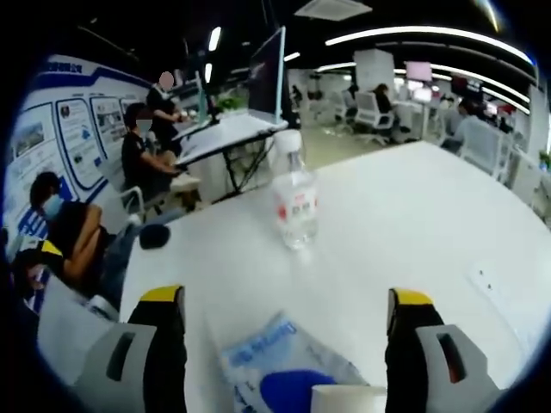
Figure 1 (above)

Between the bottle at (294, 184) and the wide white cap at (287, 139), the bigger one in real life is the bottle.
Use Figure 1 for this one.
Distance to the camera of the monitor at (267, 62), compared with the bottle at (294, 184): farther.
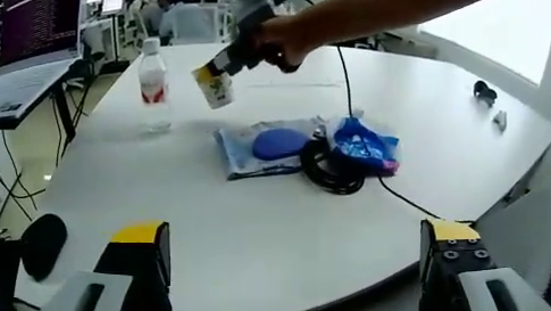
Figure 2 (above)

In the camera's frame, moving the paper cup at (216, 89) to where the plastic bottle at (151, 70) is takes 0.112 m left, 0.033 m up and 0.046 m back.
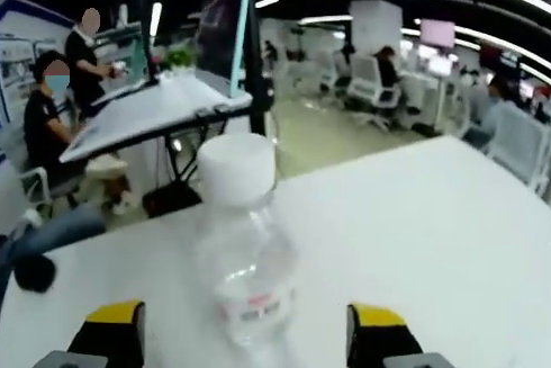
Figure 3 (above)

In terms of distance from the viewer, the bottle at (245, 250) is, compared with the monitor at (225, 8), closer.
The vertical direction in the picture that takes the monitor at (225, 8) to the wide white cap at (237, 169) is down.
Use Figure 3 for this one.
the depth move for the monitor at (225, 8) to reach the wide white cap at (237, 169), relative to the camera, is closer
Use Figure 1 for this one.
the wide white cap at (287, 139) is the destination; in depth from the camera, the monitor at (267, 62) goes closer
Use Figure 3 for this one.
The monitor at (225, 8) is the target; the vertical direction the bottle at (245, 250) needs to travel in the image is up.
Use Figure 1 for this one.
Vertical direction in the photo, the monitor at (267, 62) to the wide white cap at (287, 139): down.
